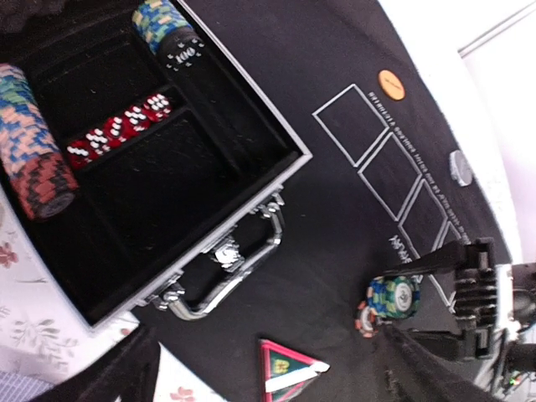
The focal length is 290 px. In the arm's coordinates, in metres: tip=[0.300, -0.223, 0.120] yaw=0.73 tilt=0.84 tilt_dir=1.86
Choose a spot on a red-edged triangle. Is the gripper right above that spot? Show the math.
Red-edged triangle: pixel (289, 370)
Where the gripper would land: (202, 311)
Gap right in the image ≈ 0.072 m
Gap up in the image ≈ -0.053 m
Image right, in the arm's axes = (cos(yaw), sin(yaw)) = (cos(0.73), sin(0.73)) = (0.745, 0.667)
Image up, in the arm's axes = (-sin(yaw), cos(yaw)) = (-0.667, 0.745)
Move = gap right · image right + gap up · image up = 0.072 · (0.745, 0.667) + (-0.053) · (-0.667, 0.745) = (0.089, 0.009) m
Target = tip + move = (0.300, -0.223) + (0.089, 0.009) = (0.389, -0.214) m
Length of the move = √(0.089² + 0.009²) = 0.089 m
Lined up (within 0.02 m)? 0.089 ≥ 0.02, so no
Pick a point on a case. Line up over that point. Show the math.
Case: pixel (159, 208)
Where the gripper would land: (202, 311)
Gap right in the image ≈ -0.034 m
Gap up in the image ≈ 0.070 m
Image right, in the arm's axes = (cos(yaw), sin(yaw)) = (cos(0.73), sin(0.73)) = (0.745, 0.667)
Image up, in the arm's axes = (-sin(yaw), cos(yaw)) = (-0.667, 0.745)
Move = gap right · image right + gap up · image up = -0.034 · (0.745, 0.667) + 0.070 · (-0.667, 0.745) = (-0.072, 0.029) m
Target = tip + move = (0.300, -0.223) + (-0.072, 0.029) = (0.228, -0.194) m
Length of the move = √((-0.072)² + 0.029²) = 0.078 m
Already lined up (within 0.02 m)? 0.078 ≥ 0.02, so no
